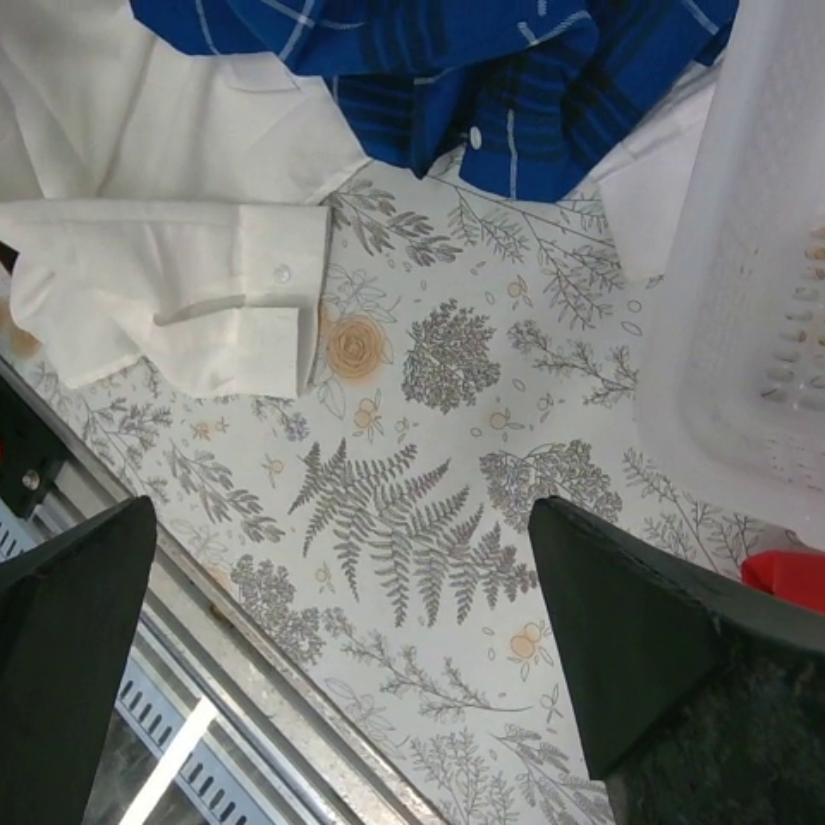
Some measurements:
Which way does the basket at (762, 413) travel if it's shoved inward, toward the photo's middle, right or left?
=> left
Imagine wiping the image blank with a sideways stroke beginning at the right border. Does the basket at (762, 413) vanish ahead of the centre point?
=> yes
